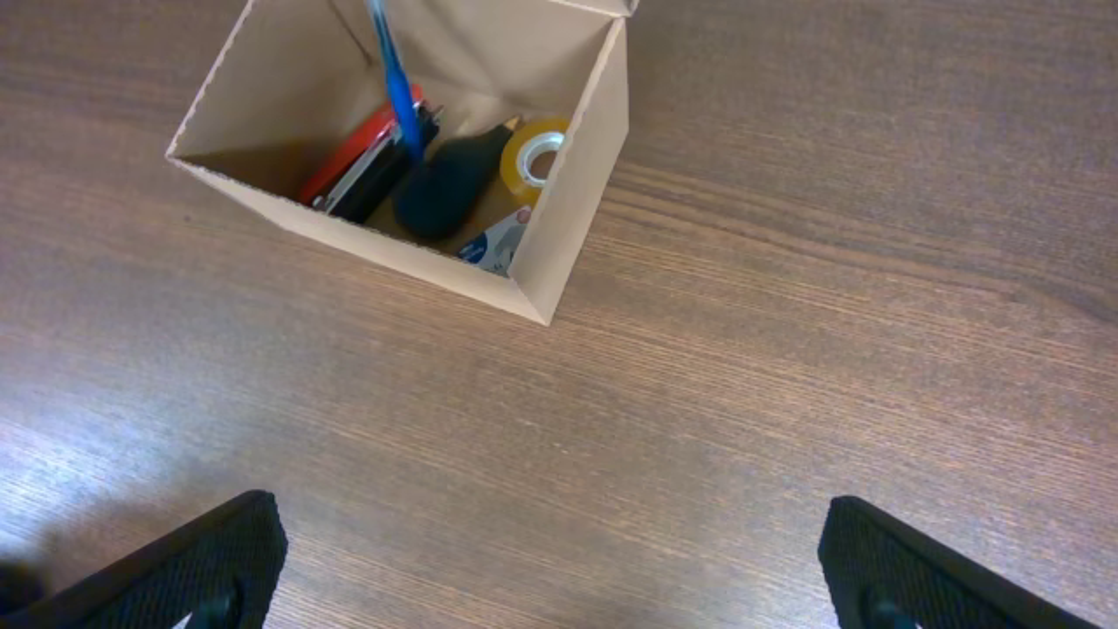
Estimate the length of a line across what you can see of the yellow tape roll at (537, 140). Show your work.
Real span: about 5.0 cm
Edge pixels: (513, 193), (544, 119)
Span in pixels = sqrt((544 - 513)^2 + (193 - 119)^2) = 80 px
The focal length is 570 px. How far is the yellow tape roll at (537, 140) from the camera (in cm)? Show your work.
Distance from the camera = focal length * real span / span in pixels = 570 * 5.0 / 80 = 35.6 cm
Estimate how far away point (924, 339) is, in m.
0.304
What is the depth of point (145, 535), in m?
0.345
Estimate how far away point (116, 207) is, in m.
0.400
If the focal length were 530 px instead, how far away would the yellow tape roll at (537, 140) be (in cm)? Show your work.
Distance from the camera = focal length * real span / span in pixels = 530 * 5.0 / 80 = 33.1 cm
